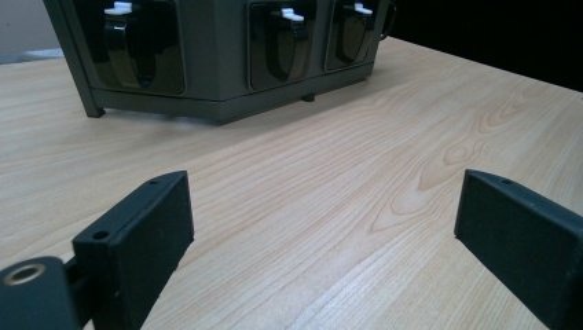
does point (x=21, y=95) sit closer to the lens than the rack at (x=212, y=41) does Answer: no
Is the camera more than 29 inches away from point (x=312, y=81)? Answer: no
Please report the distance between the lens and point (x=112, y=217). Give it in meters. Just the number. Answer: 0.069
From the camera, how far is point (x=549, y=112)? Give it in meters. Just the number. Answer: 0.427
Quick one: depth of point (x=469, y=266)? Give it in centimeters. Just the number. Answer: 19.5
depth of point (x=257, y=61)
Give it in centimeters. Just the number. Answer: 29.4
